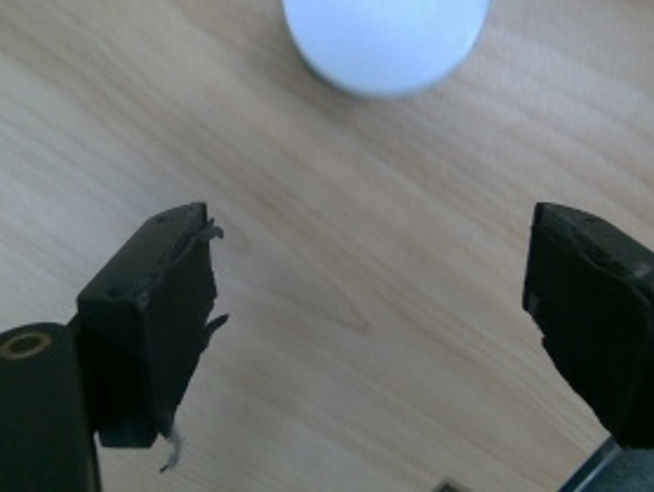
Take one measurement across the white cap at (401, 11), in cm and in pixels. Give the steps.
Physical size: about 3.8 cm
Edges: (285, 11), (485, 11)
Size in pixels = 485 - 285 = 200 px
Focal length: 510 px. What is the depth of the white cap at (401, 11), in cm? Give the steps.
Distance from the camera = focal length * physical size / size in pixels = 510 * 3.8 / 200 = 9.7 cm
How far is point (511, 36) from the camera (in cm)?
14.9
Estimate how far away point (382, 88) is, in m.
0.101
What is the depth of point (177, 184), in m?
0.156
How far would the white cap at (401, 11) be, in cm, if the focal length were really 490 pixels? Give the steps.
Distance from the camera = focal length * physical size / size in pixels = 490 * 3.8 / 200 = 9.3 cm
